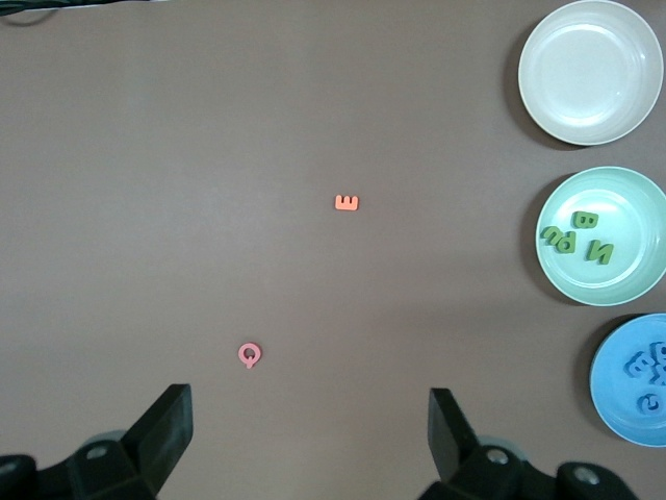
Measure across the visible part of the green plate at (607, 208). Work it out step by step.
Physical size ≈ 19.7 cm
Opposite edges: (600, 167), (600, 305)
Size in pixels = 305 − 167 = 138 px
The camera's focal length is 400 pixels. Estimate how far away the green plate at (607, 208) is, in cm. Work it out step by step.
Depth = focal length × physical size ÷ size in pixels = 400 × 19.7 ÷ 138 = 57.1 cm
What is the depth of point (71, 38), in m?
0.591
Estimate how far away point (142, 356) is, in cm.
61.7
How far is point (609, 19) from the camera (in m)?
0.563
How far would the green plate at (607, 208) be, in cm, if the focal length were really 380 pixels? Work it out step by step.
Depth = focal length × physical size ÷ size in pixels = 380 × 19.7 ÷ 138 = 54.2 cm
